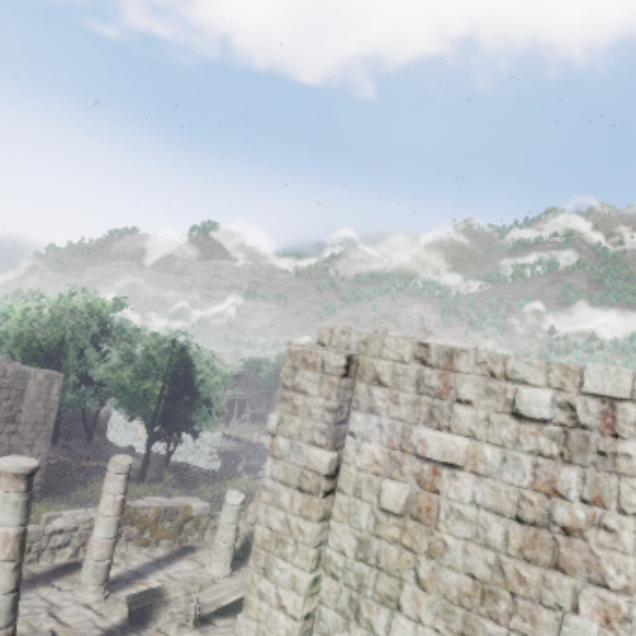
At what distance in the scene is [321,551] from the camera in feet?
29.1

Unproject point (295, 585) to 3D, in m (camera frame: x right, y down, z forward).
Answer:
(-0.27, 3.97, 8.81)

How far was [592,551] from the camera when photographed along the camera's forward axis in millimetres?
6357

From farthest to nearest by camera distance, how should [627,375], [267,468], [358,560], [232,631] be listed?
[232,631] > [267,468] > [358,560] > [627,375]

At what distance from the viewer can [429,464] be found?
797 centimetres

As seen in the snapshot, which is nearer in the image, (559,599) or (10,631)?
(559,599)

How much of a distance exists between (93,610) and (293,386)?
8625mm

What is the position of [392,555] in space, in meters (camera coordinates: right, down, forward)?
(1.07, 3.31, 8.11)

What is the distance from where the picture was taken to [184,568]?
17.3m

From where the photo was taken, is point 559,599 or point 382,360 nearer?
point 559,599

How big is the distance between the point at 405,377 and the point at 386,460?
1226 millimetres

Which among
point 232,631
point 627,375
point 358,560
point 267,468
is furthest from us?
point 232,631

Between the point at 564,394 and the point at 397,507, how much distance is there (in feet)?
9.09

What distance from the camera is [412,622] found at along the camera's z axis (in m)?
7.73

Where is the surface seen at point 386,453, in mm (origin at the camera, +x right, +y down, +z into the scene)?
(1037, 1981, 8467)

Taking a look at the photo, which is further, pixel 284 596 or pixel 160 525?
pixel 160 525

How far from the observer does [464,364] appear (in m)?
7.86

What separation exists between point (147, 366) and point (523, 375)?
97.9 ft

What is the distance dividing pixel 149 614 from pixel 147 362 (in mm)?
21758

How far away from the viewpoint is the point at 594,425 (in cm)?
659

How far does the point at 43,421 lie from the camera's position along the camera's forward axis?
2799 centimetres

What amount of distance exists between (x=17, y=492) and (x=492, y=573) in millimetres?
7221

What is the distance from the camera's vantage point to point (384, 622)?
8010mm
